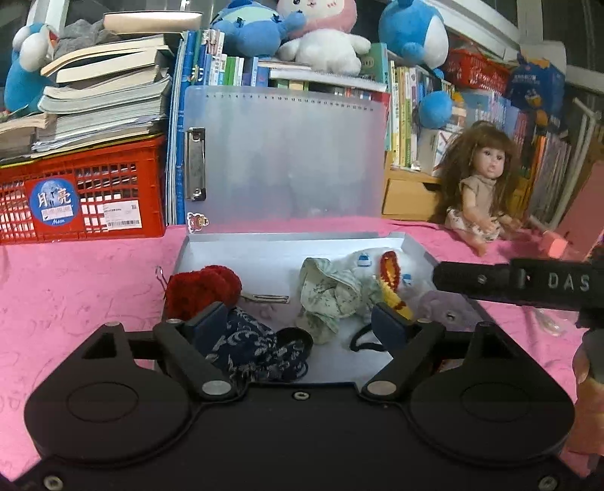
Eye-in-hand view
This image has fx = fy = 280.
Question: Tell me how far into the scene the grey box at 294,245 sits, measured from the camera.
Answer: 352 mm

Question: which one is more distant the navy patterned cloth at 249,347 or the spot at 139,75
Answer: the spot at 139,75

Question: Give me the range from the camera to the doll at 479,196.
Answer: 453 mm

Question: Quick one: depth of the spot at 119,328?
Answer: 84 mm

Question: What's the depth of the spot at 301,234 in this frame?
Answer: 355 mm

